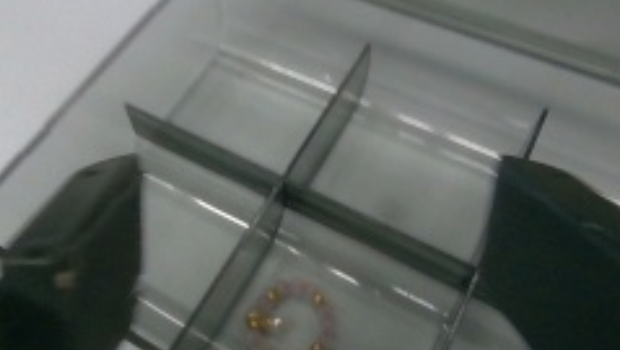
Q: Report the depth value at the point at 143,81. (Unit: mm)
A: About 184 mm from the camera.
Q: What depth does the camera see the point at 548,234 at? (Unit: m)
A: Approximately 0.084 m.
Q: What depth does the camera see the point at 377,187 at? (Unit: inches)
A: 7.4 in from the camera.
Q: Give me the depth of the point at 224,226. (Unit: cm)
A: Maybe 18.2 cm.
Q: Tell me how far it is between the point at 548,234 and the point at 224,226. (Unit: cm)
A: I'd say 11.6 cm.
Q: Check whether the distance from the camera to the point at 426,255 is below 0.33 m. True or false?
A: true
